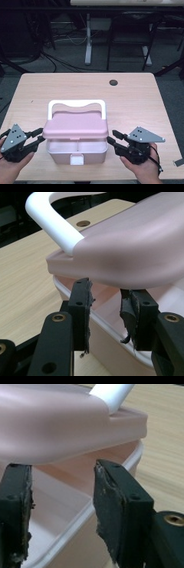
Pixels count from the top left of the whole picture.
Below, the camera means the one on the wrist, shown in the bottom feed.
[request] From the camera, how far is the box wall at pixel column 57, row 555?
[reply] 14.5 cm
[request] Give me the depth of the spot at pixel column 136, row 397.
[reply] 53.3 cm
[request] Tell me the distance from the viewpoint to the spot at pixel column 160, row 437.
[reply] 43.2 cm
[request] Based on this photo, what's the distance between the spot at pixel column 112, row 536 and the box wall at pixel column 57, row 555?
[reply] 7.1 cm
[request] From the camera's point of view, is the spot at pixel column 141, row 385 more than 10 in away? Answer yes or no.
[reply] yes
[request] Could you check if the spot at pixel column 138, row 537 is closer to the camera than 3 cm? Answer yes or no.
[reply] no
